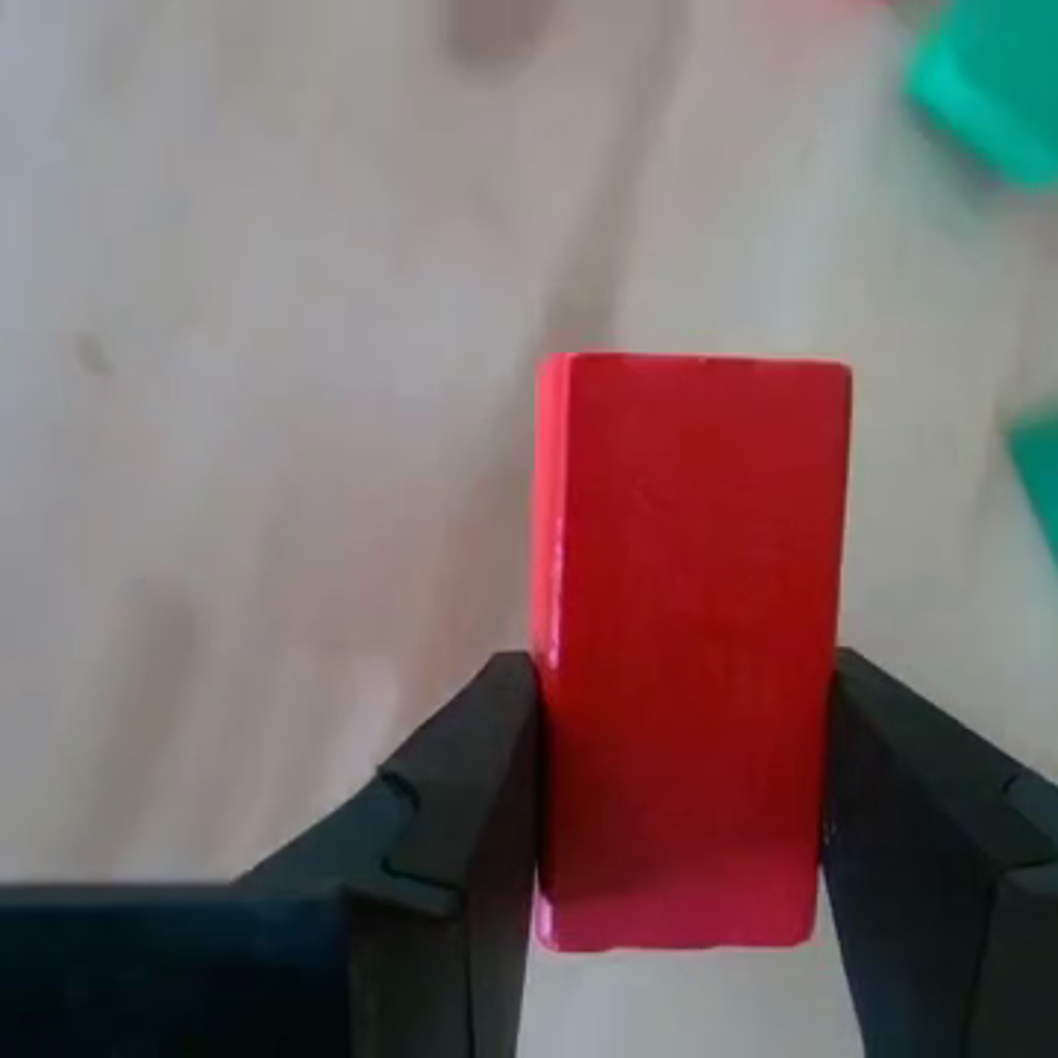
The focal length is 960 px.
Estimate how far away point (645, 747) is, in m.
0.09
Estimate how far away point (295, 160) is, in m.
0.14
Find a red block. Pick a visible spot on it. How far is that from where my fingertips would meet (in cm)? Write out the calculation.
Where the fingertips would meet: pixel (676, 705), depth ≈ 11.0 cm
Red block: pixel (689, 442), depth ≈ 9.4 cm
Forward = object depth - fingertip depth = 9.4 - 11.0 = -1.6 cm
Right of the fingertips ≈ 0.0 cm
Down from the fingertips ≈ -2.9 cm
Total distance = √(forward² + right² + down²) = √((-1.6)² + 0.0² + (-2.9)²) = 3.3 cm
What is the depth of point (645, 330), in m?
0.16
